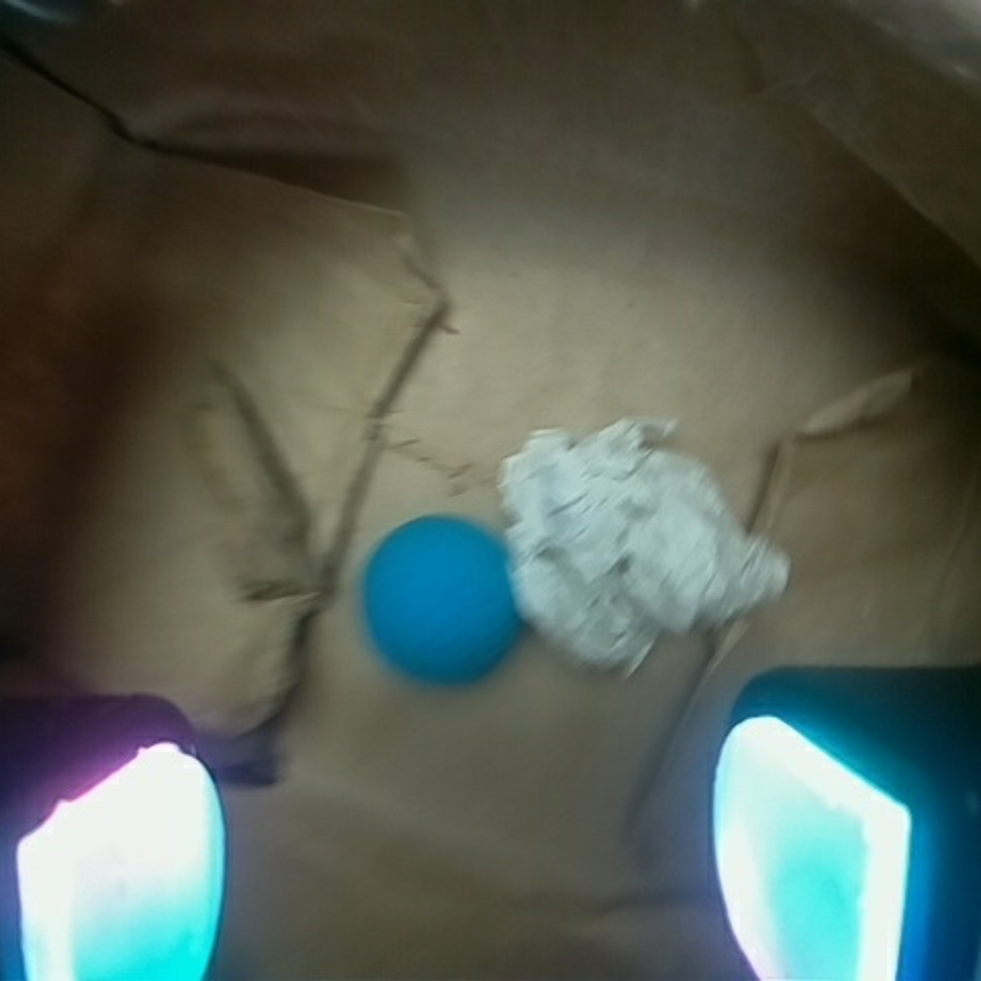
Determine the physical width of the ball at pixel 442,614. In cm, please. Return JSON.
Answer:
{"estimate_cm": 3.5}
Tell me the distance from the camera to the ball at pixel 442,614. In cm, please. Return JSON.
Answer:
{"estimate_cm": 15.3}
